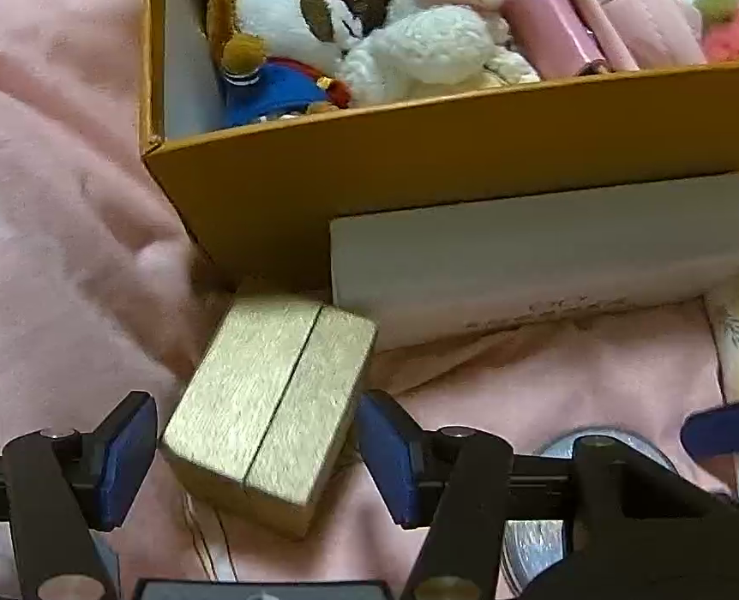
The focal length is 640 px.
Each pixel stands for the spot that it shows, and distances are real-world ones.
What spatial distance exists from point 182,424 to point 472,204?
0.108 m

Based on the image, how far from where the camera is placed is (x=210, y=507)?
20.4 cm

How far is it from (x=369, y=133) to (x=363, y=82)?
0.069 m

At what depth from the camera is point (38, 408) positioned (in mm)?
142

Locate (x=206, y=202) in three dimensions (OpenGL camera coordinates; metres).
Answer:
(-0.045, 0.027, -0.171)

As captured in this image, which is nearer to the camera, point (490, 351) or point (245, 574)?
point (245, 574)

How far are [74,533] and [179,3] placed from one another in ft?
0.587

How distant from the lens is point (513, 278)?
0.646 feet

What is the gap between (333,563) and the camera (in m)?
0.198

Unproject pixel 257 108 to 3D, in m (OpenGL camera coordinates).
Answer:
(-0.037, 0.066, -0.210)

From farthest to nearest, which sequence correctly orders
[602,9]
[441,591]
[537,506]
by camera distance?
[602,9]
[537,506]
[441,591]

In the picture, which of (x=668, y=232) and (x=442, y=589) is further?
(x=668, y=232)

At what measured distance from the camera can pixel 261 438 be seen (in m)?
0.167

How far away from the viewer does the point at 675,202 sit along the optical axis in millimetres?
200

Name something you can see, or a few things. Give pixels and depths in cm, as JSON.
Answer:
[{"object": "orange cardboard box", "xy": [516, 145], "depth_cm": 16.8}, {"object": "long white box", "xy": [542, 256], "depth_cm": 19.6}, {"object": "small gold box", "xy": [272, 411], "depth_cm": 17.1}]

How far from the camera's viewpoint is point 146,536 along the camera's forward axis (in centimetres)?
17.5

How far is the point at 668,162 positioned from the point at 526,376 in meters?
0.088

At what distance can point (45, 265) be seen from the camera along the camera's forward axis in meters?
0.157
